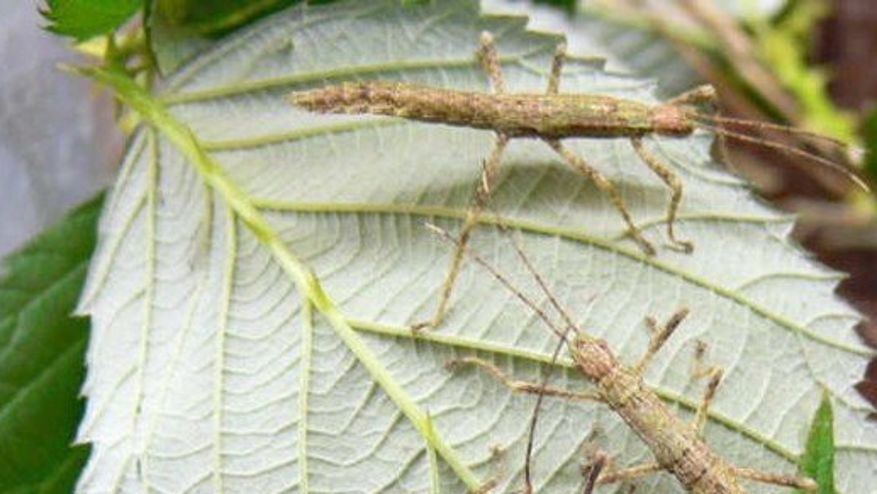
Can u tell how long the stick insect near <548, 129> is
Round it.
Answer:
approximately 6 cm
